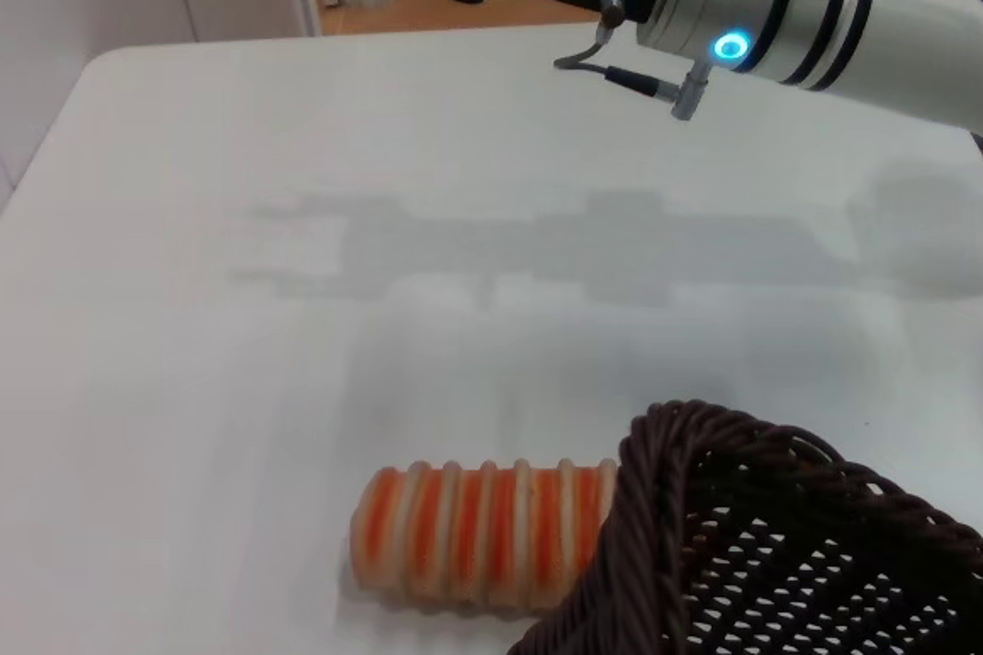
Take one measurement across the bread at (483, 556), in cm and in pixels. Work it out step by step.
True size: about 6.6 cm
Endpoints: (483, 465), (483, 611)
Size in the image = 611 - 465 = 146 px
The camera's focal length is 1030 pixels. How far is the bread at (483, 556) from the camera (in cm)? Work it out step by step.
Depth = focal length * true size / size in the image = 1030 * 6.6 / 146 = 46.6 cm
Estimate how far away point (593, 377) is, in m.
0.567
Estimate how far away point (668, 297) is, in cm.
60.8
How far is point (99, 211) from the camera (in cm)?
71.0
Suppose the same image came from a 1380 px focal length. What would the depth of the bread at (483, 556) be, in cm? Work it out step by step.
Depth = focal length * true size / size in the image = 1380 * 6.6 / 146 = 62.4 cm
